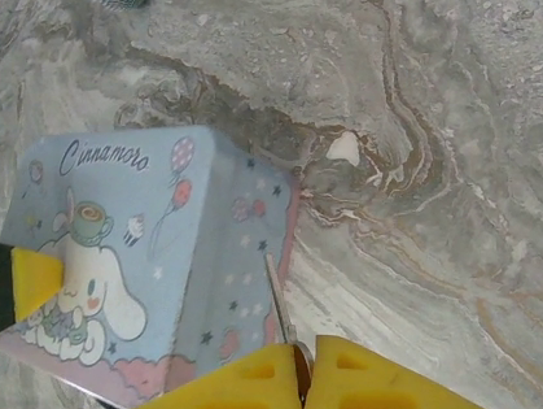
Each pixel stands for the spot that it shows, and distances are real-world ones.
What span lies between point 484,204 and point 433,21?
0.105 meters

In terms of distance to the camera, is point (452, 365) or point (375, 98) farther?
point (375, 98)

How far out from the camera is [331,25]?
11.92 inches

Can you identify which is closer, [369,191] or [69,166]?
[369,191]

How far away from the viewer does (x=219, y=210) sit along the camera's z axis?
22.0cm

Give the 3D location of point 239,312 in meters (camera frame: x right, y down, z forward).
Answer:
(-0.015, 0.049, 0.236)

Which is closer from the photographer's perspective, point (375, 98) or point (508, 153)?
point (508, 153)

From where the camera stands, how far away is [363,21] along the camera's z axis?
0.288m

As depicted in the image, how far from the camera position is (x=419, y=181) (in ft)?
0.802

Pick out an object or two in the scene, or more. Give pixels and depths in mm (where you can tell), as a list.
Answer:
- marble table (502, 125): 226 mm
- key (277, 300)

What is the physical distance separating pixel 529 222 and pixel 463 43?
0.320 ft

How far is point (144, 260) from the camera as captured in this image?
0.223 m

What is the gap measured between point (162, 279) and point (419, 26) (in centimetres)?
18.5

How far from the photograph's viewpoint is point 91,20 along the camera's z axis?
19.27 inches

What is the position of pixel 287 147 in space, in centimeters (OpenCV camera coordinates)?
(0.9, -3.4, 30.0)

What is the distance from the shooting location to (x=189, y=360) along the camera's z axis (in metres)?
0.208

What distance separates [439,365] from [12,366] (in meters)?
0.347

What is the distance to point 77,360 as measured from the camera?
9.09 inches
